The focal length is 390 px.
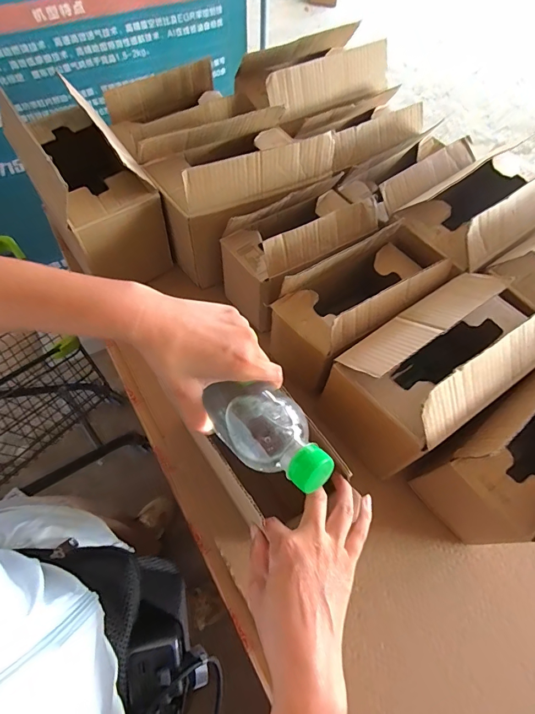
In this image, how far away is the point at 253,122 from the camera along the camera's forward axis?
55.2 centimetres

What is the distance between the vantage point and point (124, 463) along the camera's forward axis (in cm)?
128.6

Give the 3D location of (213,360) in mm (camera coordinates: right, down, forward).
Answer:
(-41, 3, 295)

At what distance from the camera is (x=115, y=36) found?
0.793 m

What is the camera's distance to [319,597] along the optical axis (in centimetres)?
27.4

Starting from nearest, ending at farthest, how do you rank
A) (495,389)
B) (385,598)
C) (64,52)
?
1. (495,389)
2. (385,598)
3. (64,52)

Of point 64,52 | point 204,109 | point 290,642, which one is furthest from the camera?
point 64,52

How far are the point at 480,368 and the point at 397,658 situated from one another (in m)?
0.339

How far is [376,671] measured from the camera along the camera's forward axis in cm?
42.9

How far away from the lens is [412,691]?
421 millimetres

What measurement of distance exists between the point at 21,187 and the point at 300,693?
1149 mm

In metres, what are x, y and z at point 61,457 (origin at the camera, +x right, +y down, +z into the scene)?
(-0.672, 0.328, 1.260)

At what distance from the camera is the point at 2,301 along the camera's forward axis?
0.269 meters

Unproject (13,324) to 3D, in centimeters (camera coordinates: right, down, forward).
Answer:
(-18.5, -2.4, 28.1)

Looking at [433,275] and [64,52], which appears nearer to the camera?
[433,275]

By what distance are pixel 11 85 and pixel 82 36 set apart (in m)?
0.179

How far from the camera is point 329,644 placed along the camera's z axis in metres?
0.264

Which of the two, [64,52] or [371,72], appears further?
[64,52]

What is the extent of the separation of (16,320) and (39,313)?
0.020 meters

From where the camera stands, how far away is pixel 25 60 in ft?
2.525

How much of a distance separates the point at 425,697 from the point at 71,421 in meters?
0.767

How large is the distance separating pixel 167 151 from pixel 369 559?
608mm
